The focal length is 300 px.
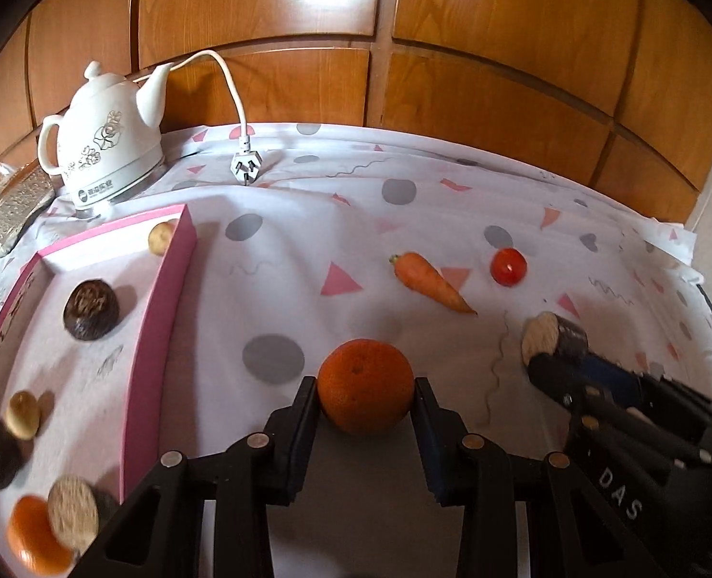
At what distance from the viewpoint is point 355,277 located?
0.183 metres

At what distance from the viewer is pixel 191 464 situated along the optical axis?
2.50 inches

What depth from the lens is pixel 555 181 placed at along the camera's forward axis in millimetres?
350

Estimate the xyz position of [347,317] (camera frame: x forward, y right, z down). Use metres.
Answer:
(0.160, -0.005, 0.016)

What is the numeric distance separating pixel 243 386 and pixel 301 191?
6.78 inches

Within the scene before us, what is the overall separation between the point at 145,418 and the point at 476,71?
0.462 m

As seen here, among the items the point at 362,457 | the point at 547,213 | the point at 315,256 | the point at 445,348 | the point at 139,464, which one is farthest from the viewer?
the point at 547,213

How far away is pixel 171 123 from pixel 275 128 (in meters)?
0.192

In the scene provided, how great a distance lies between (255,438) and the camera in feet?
0.243

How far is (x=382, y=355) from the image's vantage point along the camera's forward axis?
3.97 inches

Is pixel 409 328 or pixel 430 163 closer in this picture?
pixel 409 328

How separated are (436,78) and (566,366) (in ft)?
1.200

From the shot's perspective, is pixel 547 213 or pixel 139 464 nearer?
pixel 139 464

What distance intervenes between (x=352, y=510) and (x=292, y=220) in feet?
0.629

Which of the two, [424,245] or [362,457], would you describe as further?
[424,245]

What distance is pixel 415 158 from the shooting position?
13.13 inches

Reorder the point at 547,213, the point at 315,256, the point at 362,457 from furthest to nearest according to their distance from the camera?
the point at 547,213 > the point at 315,256 > the point at 362,457

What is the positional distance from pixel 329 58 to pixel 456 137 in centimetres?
20.4

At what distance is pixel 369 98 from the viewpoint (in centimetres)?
33.6

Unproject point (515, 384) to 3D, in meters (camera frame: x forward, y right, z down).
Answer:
(0.139, 0.088, 0.052)

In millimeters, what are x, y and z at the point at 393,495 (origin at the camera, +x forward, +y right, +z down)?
(96, 15, 82)

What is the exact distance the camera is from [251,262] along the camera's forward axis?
0.183 metres

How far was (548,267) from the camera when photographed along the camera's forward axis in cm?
22.7
